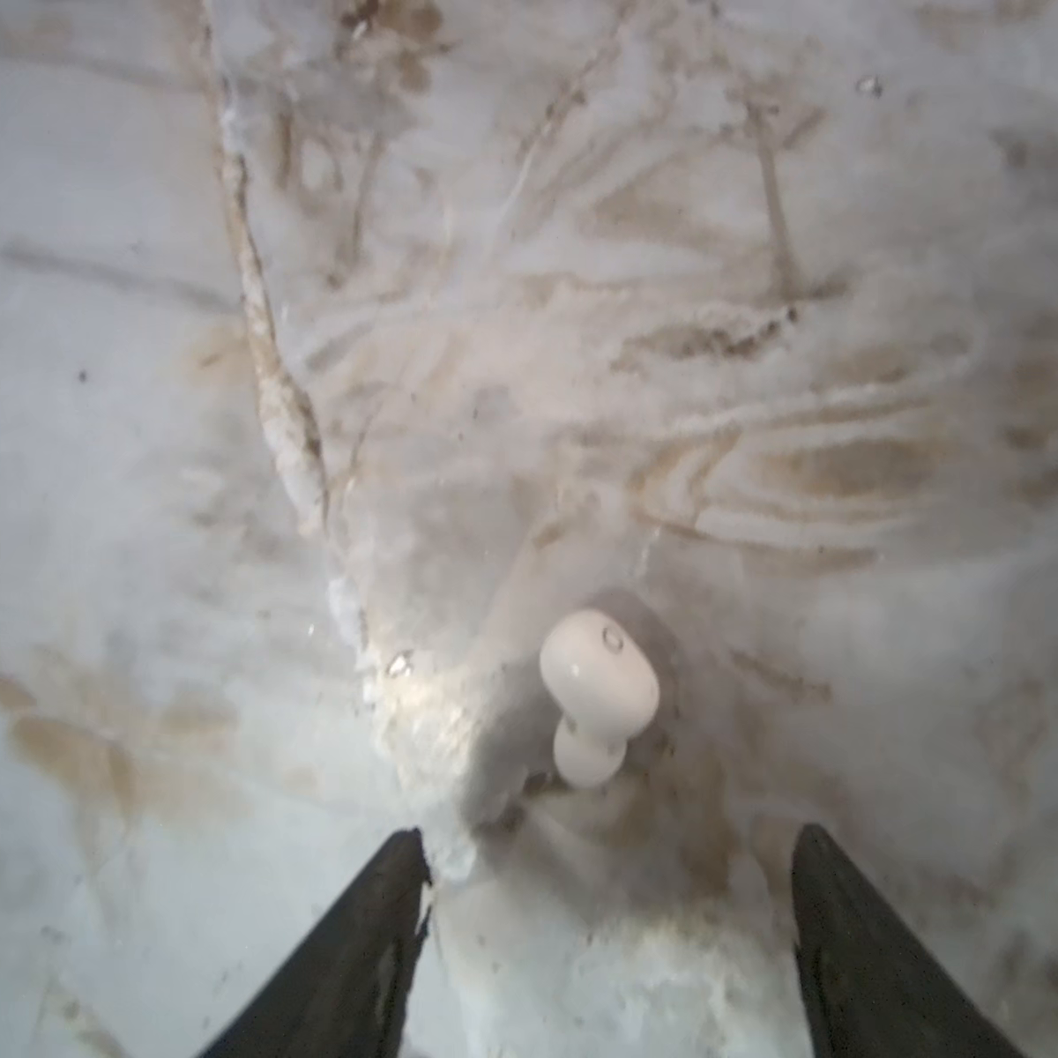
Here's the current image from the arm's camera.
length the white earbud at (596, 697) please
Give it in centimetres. ~2.9 cm
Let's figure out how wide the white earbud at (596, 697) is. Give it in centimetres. ~1.8 cm
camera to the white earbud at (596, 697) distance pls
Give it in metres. ~0.097 m
